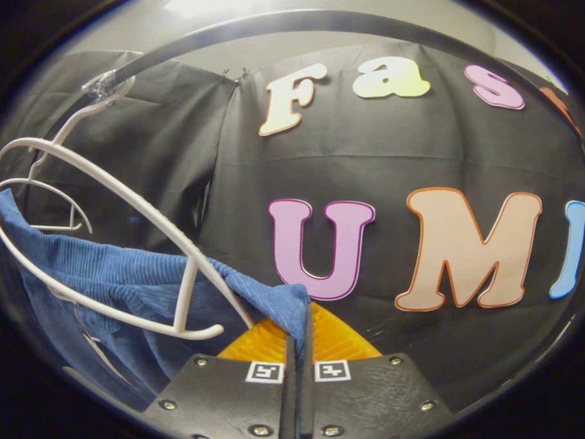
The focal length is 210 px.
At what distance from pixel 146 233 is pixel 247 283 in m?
0.68

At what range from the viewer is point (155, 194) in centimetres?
63.4

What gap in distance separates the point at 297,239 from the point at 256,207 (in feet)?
0.62

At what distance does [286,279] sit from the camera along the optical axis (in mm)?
552

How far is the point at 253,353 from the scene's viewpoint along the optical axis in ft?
0.25

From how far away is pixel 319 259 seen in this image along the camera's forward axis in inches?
19.98

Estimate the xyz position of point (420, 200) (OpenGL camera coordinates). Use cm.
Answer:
(25.3, 4.4, -35.1)

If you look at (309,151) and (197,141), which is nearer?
(309,151)

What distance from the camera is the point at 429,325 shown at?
32.7 centimetres

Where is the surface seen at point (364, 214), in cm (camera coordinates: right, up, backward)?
(16.1, 1.3, -44.3)

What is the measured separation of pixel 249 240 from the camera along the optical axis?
2.133 ft

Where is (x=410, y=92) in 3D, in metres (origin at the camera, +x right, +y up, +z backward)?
(0.317, 0.397, -0.389)

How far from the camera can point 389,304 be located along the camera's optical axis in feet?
1.28

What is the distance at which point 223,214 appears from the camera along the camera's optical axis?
735 mm

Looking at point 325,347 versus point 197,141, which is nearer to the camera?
point 325,347

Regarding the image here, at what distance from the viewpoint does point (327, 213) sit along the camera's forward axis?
500 mm

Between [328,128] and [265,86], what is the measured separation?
0.44 metres

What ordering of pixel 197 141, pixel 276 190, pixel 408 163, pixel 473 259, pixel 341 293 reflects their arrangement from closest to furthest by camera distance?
pixel 473 259
pixel 408 163
pixel 341 293
pixel 276 190
pixel 197 141

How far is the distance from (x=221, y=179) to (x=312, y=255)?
49.5 centimetres

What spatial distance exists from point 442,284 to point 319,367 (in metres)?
0.41

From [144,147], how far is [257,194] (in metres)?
0.49

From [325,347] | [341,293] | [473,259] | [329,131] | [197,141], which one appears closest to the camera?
[325,347]

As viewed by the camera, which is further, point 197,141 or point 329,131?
point 197,141
